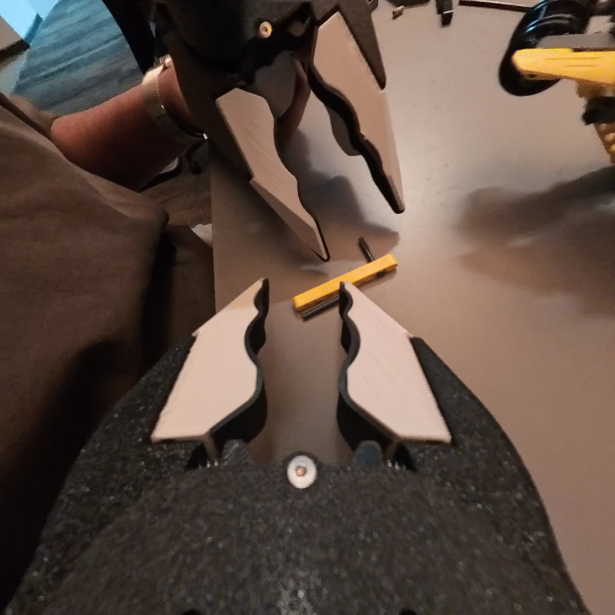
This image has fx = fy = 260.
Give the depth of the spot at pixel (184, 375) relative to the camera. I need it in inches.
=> 3.1 inches
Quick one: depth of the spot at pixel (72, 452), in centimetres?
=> 13.3 centimetres
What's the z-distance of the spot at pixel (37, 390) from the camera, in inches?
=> 4.6 inches
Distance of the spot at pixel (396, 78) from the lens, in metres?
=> 0.228 metres
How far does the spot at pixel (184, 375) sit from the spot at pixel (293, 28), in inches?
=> 6.7 inches
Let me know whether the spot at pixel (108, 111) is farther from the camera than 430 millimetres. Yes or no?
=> no
